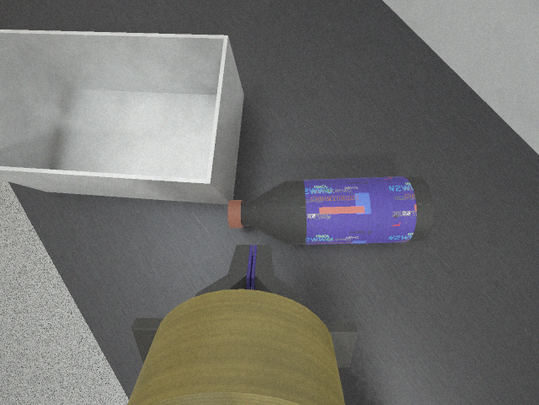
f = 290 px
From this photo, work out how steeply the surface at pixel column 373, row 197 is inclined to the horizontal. Roughly 13°
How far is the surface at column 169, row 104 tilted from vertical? Roughly 90°
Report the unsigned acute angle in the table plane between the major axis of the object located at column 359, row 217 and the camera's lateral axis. Roughly 1°
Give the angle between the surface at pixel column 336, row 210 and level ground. Roughly 8°
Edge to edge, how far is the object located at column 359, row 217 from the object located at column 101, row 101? Roughly 5 millimetres
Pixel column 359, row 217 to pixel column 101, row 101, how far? Roughly 354 millimetres
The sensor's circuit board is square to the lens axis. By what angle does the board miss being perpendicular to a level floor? Roughly 79°
